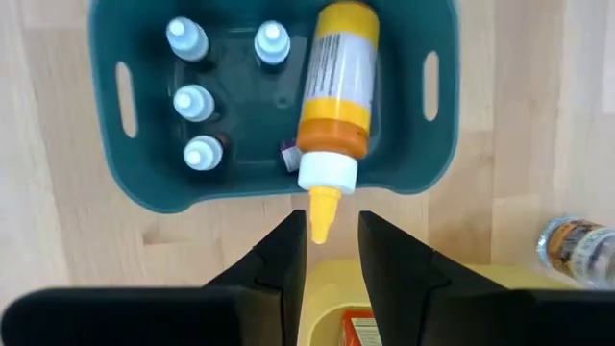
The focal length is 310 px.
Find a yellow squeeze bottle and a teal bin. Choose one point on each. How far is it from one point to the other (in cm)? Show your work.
Yellow squeeze bottle: pixel (335, 82), depth ≈ 14.6 cm
Teal bin: pixel (144, 183), depth ≈ 14.0 cm
Difference across the image ≈ 9.8 cm
Depth difference = 14.6 - 14.0 = 0.6 cm
Distance = sqrt(difference across the image^2 + depth difference^2) = sqrt(9.8^2 + 0.6^2) = 9.8 cm
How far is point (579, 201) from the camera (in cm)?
22.7
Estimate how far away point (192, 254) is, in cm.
20.0
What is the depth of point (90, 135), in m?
0.183
